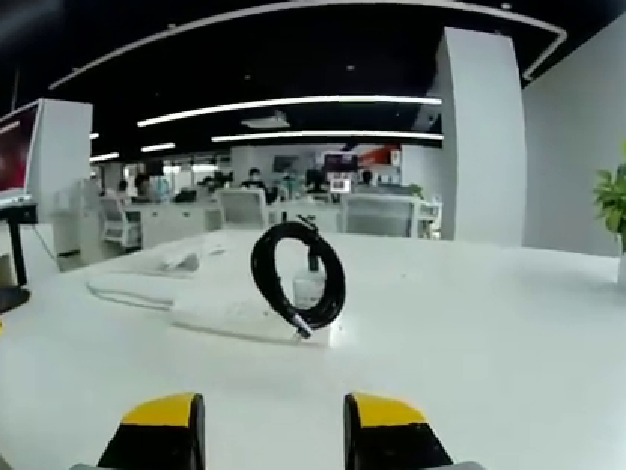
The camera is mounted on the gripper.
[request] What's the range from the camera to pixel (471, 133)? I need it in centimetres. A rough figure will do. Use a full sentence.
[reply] From the lens, pixel (471, 133) is about 266cm away.
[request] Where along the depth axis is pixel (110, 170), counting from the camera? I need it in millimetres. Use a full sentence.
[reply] Pixel (110, 170) has a depth from the camera of 4855mm.
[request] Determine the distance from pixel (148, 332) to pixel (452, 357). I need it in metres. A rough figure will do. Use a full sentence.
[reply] The distance separating pixel (148, 332) and pixel (452, 357) is roughly 0.35m.
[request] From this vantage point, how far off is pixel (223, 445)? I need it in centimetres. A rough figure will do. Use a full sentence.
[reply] From the lens, pixel (223, 445) is about 17cm away.
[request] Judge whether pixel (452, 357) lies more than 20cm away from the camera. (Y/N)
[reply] Y.
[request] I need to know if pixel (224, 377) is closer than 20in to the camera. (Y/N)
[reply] Y.
